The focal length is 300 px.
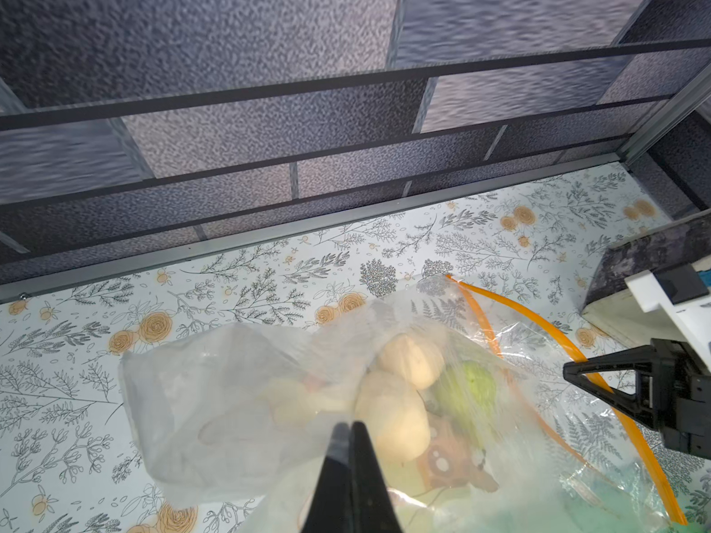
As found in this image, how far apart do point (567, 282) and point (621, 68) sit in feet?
1.071

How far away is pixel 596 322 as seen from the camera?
47.9 centimetres

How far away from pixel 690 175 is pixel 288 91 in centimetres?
80.7

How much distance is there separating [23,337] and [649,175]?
3.703 ft

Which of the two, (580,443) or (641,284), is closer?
(641,284)

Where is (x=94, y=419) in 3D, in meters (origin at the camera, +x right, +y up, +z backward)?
(-0.300, -0.164, -0.339)

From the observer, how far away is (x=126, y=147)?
31.2 centimetres

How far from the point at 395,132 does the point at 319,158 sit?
11.4cm

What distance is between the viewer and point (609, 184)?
2.062ft

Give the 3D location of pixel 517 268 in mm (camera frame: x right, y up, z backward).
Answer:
(267, -3, -512)

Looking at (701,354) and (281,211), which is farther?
(281,211)

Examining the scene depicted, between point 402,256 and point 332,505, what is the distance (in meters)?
0.438

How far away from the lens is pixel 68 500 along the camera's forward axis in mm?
306

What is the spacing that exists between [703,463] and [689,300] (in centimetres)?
31.1

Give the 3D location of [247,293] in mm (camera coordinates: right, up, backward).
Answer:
(-154, -37, -428)

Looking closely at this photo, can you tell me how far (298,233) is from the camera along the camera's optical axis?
19.69 inches

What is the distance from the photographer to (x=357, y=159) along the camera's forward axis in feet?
1.491

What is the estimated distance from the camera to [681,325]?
0.897 feet

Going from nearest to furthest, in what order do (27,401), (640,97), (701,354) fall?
1. (701,354)
2. (27,401)
3. (640,97)

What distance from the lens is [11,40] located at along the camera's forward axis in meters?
0.215

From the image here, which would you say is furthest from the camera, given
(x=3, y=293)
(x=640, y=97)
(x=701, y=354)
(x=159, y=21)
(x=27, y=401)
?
(x=640, y=97)

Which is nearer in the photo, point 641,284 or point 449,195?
point 641,284

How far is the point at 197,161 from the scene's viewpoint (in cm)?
35.8
